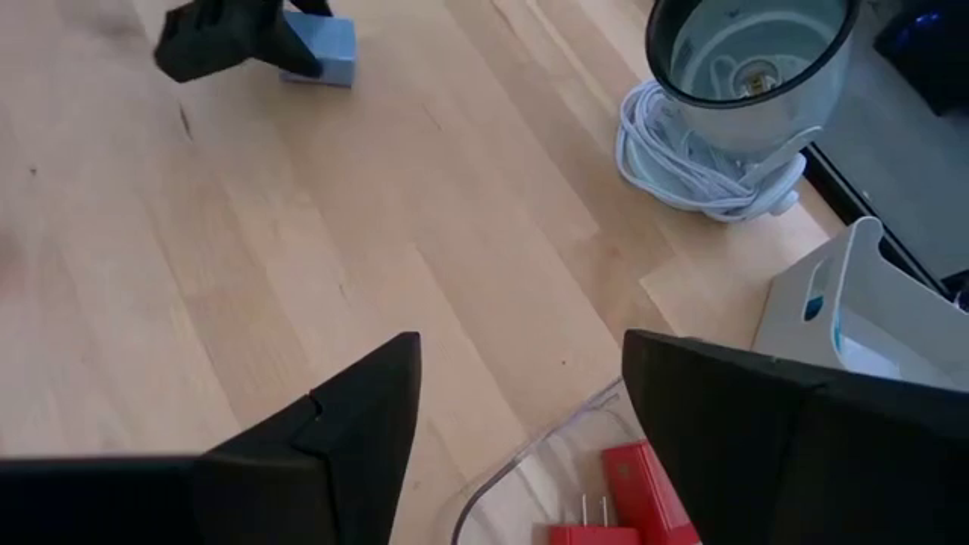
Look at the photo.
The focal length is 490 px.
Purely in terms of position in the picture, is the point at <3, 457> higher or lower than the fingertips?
lower

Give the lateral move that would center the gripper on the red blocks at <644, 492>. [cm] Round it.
8 right

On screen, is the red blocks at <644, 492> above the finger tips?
no

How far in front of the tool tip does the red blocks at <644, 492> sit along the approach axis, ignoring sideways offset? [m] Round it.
0.12

